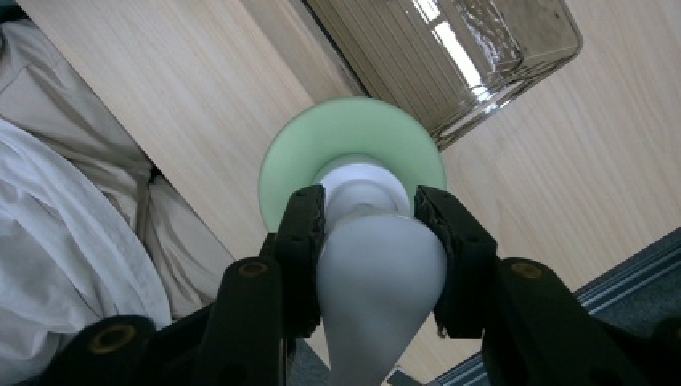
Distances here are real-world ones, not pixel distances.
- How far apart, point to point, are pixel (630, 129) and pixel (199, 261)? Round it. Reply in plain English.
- Straight line: 48cm.
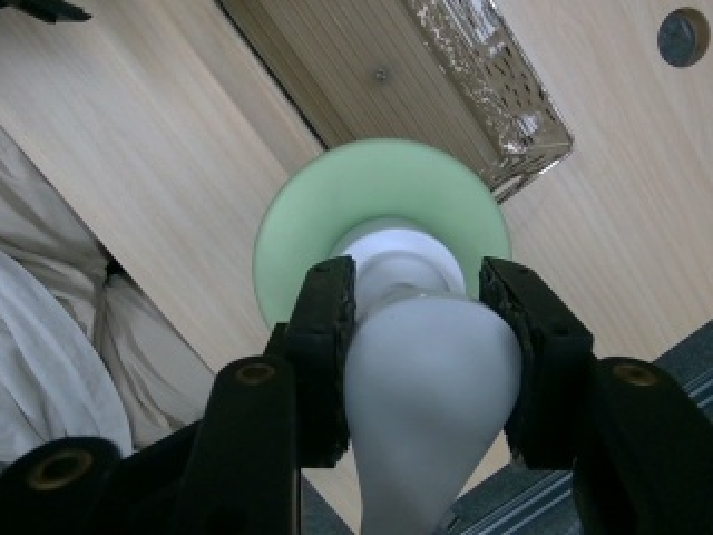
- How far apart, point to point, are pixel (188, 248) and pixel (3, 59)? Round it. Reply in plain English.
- Straight line: 20cm.
